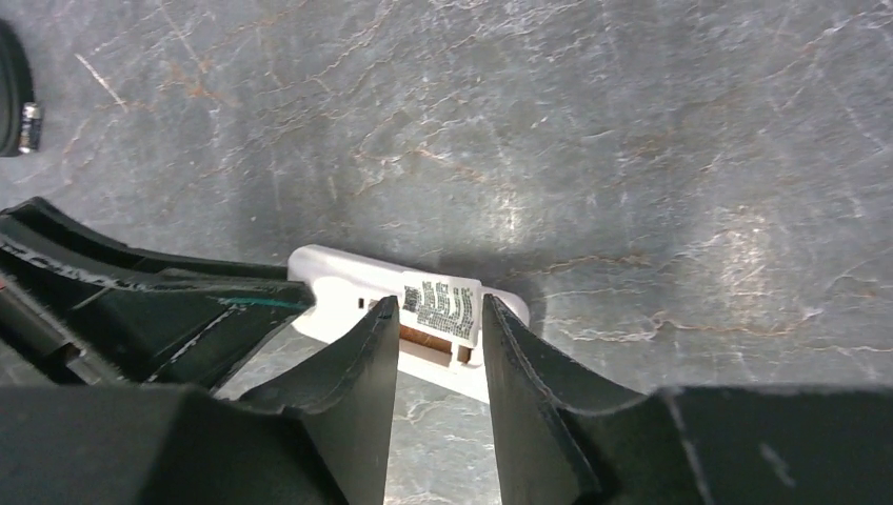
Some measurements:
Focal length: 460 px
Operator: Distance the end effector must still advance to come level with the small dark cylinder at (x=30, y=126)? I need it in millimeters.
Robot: 233 millimeters along the approach axis.
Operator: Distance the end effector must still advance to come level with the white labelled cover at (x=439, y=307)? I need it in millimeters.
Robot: 17 millimeters along the approach axis.
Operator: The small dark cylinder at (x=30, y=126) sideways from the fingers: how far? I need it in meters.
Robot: 0.336 meters to the left, more or less.
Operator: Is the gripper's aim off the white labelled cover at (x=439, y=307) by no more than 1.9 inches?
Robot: yes
